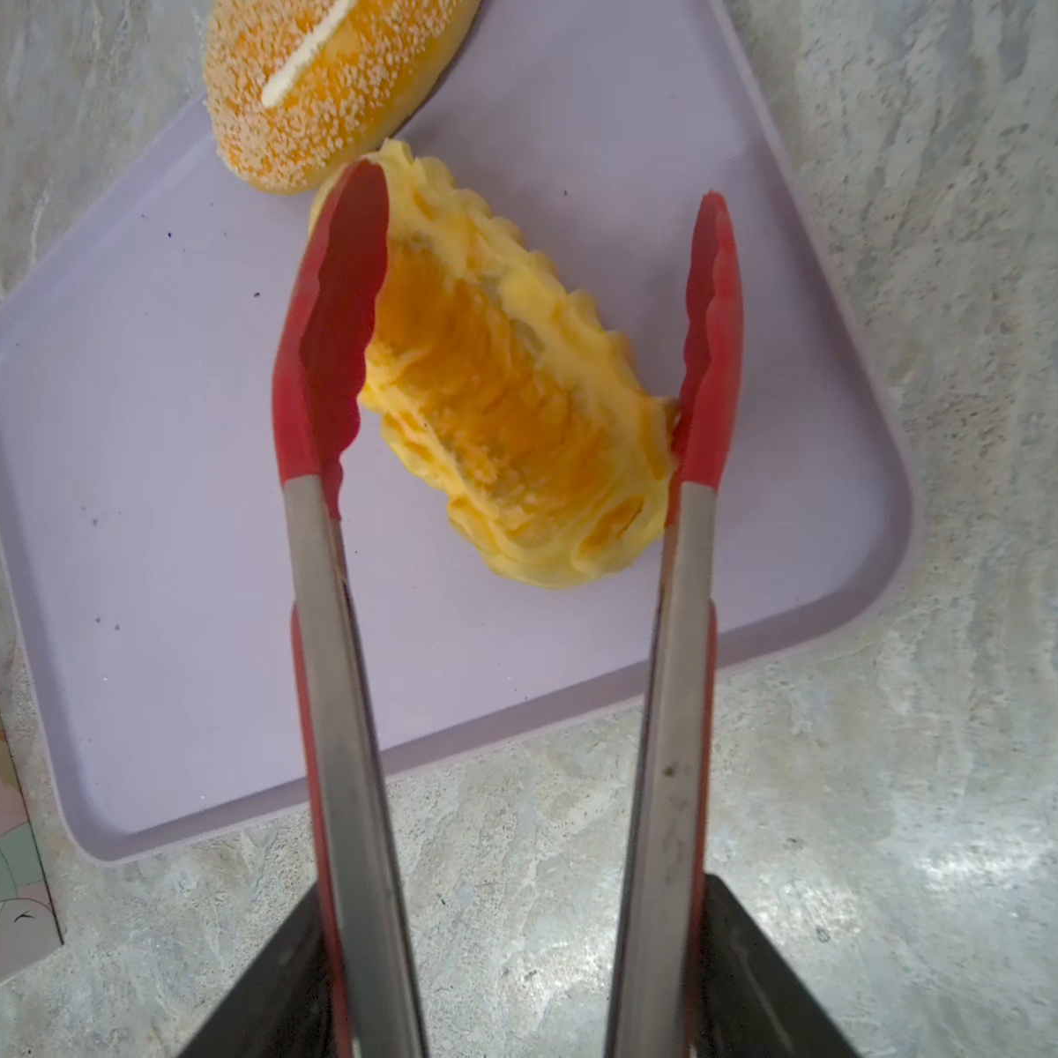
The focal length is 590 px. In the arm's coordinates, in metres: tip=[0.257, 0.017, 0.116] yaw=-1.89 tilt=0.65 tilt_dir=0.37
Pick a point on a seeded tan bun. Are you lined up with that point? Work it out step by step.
Seeded tan bun: at (318, 71)
Going straight down, the gripper lands at: (506, 912)
Offset right in the picture ~ -0.088 m
Offset up in the picture ~ 0.195 m
Picture right, in the arm's axes = (cos(yaw), sin(yaw)) = (cos(-1.89), sin(-1.89)) = (-0.314, -0.949)
Picture up, in the arm's axes = (-sin(yaw), cos(yaw)) = (0.949, -0.314)
Move = offset right * picture right + offset up * picture up = -0.088 * (-0.314, -0.949) + 0.195 * (0.949, -0.314) = (0.213, 0.022) m
Target = tip + move = (0.257, 0.017) + (0.213, 0.022) = (0.470, 0.039) m
Length of the move = sqrt(0.213**2 + 0.022**2) = 0.214 m
Lined up (within 0.02 m)? 0.214 >= 0.02, so no
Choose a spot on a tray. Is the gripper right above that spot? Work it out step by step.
Tray: at (594, 112)
Going straight down, the gripper lands at: (506, 912)
Offset right in the picture ~ -0.014 m, after correcting for the viewing angle (in raw pixels, the point is right of the landing spot)
Offset up in the picture ~ 0.189 m
Picture right, in the arm's axes = (cos(yaw), sin(yaw)) = (cos(-1.89), sin(-1.89)) = (-0.314, -0.949)
Picture up, in the arm's axes = (-sin(yaw), cos(yaw)) = (0.949, -0.314)
Move = offset right * picture right + offset up * picture up = -0.014 * (-0.314, -0.949) + 0.189 * (0.949, -0.314) = (0.184, -0.046) m
Target = tip + move = (0.257, 0.017) + (0.184, -0.046) = (0.441, -0.029) m
Length of the move = sqrt(0.184**2 + (-0.046)**2) = 0.190 m
Lined up (within 0.02 m)? 0.190 >= 0.02, so no
